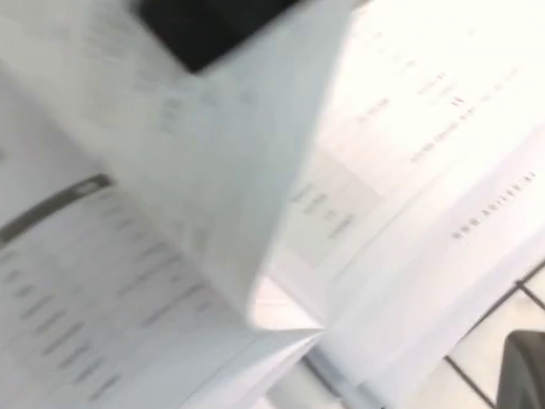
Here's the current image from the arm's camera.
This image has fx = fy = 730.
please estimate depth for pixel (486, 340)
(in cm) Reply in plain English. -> Pixel (486, 340) sits 33.6 cm from the camera.
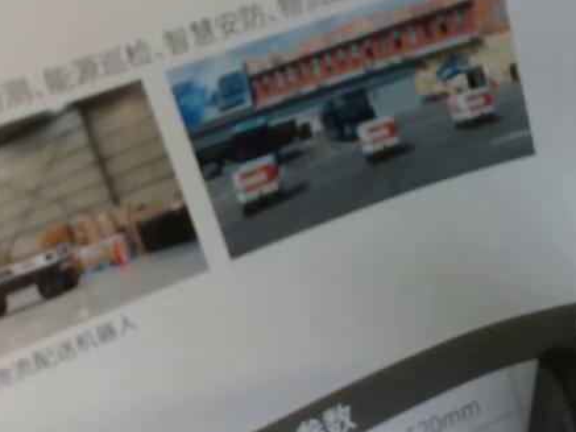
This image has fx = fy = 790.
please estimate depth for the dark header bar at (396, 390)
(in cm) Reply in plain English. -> The dark header bar at (396, 390) sits 10.3 cm from the camera.
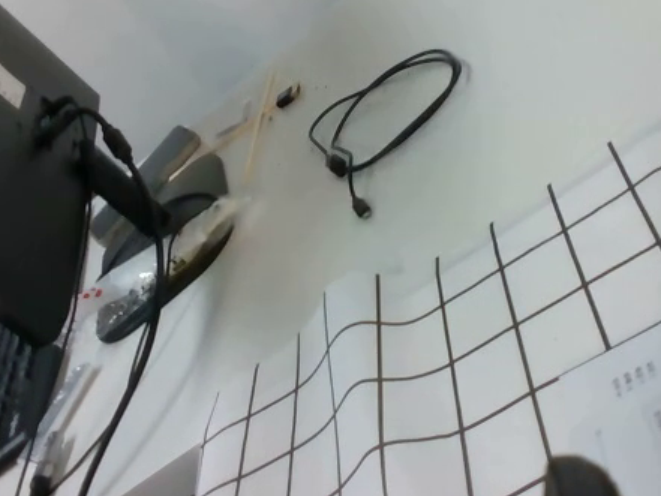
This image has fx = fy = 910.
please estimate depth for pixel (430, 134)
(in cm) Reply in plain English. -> Pixel (430, 134) sits 67.1 cm from the camera.
